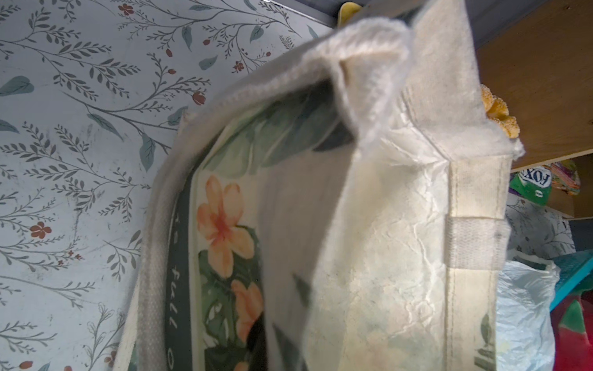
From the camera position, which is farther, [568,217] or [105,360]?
[568,217]

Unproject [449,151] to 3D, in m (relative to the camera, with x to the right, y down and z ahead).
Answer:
(0.105, -0.022, 0.191)

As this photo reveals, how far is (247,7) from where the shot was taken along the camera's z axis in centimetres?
37.8

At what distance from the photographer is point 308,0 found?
455mm

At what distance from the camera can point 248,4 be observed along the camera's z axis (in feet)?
1.25

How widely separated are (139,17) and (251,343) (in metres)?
0.37

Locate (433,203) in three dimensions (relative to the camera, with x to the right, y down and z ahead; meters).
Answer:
(0.104, 0.013, 0.212)

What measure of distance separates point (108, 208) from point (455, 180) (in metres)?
0.31

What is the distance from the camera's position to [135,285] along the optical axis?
0.24 m

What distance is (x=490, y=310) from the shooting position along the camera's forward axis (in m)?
0.22

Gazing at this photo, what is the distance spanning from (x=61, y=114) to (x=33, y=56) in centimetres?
6.4

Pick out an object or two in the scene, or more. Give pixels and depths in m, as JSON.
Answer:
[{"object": "plastic bag", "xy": [521, 316], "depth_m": 0.322}]

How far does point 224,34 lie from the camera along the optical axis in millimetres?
351

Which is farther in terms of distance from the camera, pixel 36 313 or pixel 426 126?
pixel 36 313

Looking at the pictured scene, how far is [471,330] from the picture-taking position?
0.21 meters

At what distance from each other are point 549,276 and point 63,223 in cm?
54.2

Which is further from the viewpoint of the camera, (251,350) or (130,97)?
(130,97)

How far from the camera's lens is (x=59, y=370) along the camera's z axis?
0.681 ft
